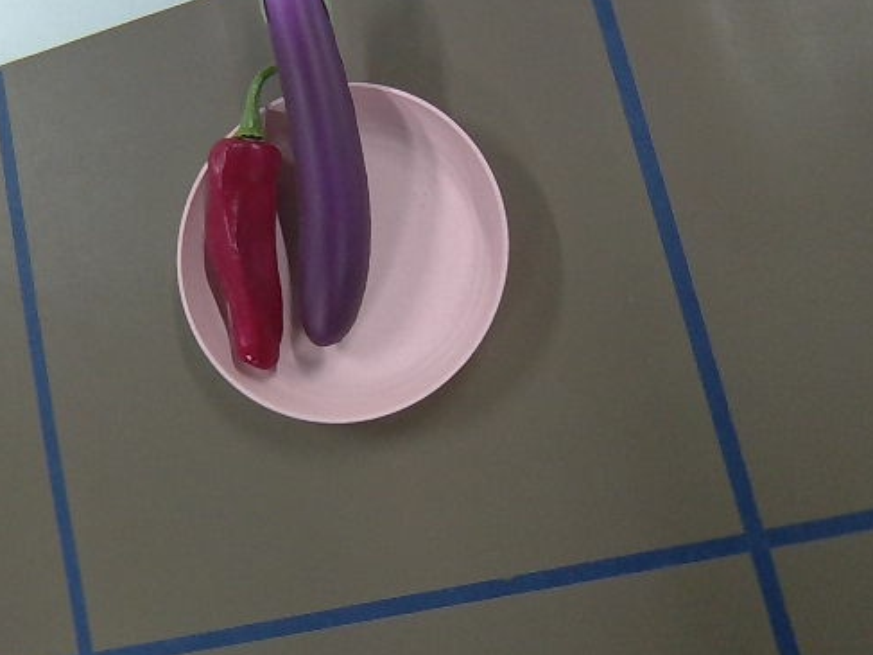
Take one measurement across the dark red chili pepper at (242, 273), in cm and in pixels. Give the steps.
True size ≈ 14.1 cm
Endpoints: (241, 123), (244, 363)
Size in the image = √((244 − 241)² + (363 − 123)²) = 240 px
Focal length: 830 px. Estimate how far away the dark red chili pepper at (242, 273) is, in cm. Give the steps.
Depth = focal length × true size / size in the image = 830 × 14.1 / 240 = 48.8 cm
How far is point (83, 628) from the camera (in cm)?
52.2
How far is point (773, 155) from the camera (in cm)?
46.0
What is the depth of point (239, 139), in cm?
48.8
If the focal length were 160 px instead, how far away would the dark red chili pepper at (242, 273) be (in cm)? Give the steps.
Depth = focal length × true size / size in the image = 160 × 14.1 / 240 = 9.4 cm
